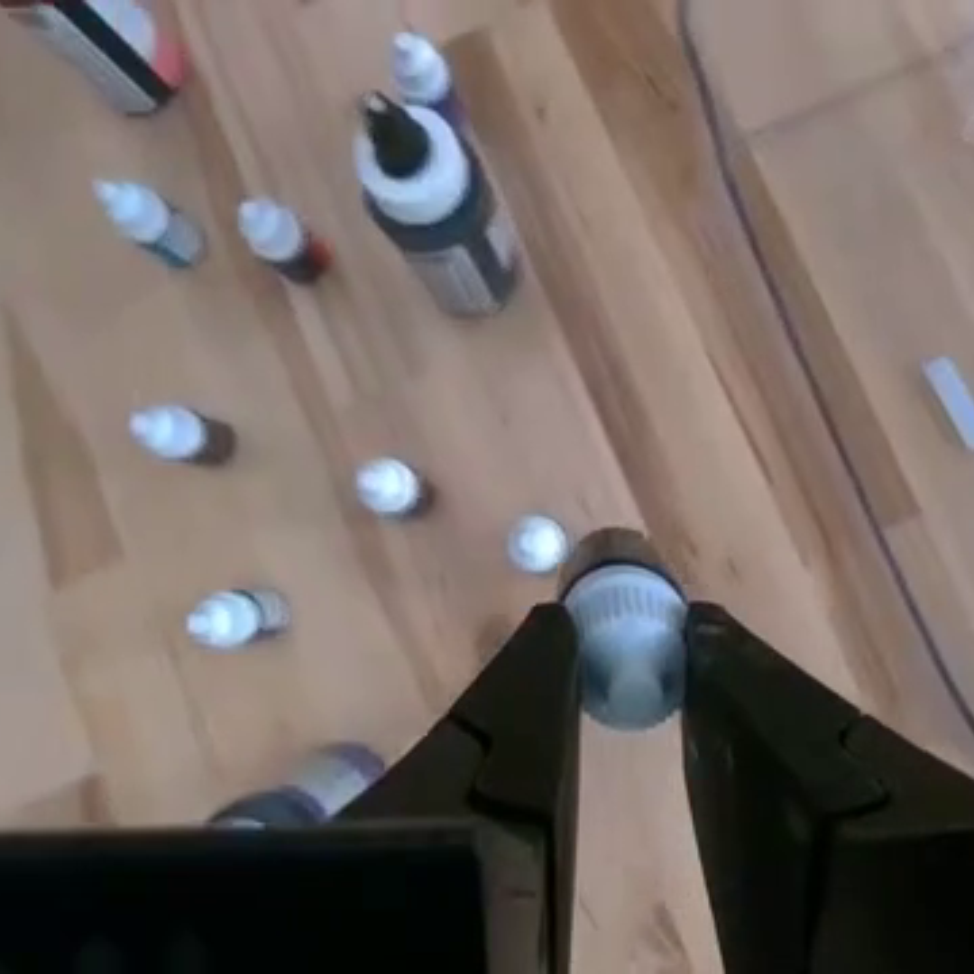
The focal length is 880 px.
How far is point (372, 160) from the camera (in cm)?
22.6
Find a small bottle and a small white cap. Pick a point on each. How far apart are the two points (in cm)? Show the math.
Small bottle: at (152, 225), depth ≈ 29.9 cm
Small white cap: at (225, 620), depth ≈ 27.7 cm
Gap in the image plane ≈ 13.6 cm
Depth gap = 29.9 − 27.7 = 2.2 cm
Total distance = √(gap in the image plane² + depth gap²) = √(13.6² + 2.2²) = 13.8 cm
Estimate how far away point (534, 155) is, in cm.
32.1
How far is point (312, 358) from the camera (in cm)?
32.3
